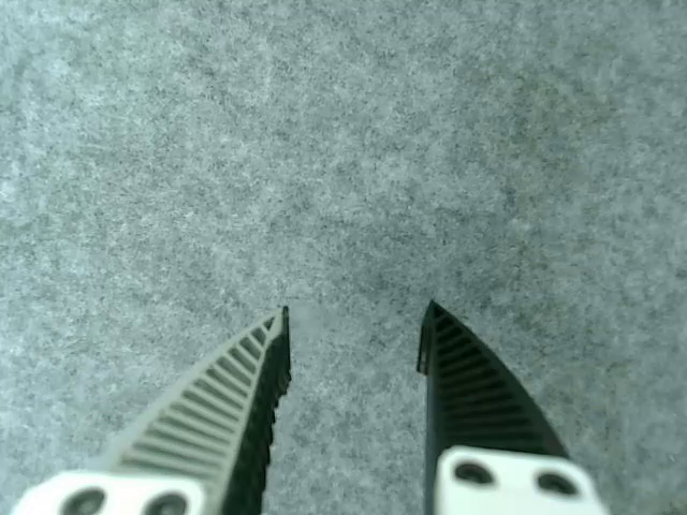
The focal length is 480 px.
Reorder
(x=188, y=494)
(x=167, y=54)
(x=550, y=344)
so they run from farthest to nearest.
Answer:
(x=550, y=344) → (x=167, y=54) → (x=188, y=494)

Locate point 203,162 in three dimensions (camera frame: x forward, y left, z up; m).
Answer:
(0.172, 0.049, 0.034)

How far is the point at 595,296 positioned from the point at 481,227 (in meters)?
0.055

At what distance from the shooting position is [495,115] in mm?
182

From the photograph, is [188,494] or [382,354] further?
[382,354]

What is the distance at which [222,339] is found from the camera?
179 millimetres

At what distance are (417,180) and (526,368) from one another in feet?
0.280

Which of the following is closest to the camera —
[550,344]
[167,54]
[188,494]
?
[188,494]

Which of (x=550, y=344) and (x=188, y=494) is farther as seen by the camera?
(x=550, y=344)

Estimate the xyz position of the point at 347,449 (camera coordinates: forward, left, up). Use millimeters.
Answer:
(186, -2, -73)

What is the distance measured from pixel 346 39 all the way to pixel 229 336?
0.116 metres

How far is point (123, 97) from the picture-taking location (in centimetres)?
16.8

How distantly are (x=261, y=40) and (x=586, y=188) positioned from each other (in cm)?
13.3

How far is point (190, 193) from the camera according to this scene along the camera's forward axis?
172mm

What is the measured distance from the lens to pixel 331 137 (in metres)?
0.176

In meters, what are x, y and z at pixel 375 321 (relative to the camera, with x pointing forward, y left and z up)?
(0.182, -0.012, -0.024)

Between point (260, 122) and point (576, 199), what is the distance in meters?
0.123

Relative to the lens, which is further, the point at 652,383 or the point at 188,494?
the point at 652,383

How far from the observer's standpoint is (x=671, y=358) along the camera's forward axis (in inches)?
7.76

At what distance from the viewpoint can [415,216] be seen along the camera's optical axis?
181mm

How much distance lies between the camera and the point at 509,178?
0.184m

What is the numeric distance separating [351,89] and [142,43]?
7.4cm

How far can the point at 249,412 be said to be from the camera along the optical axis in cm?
9.1
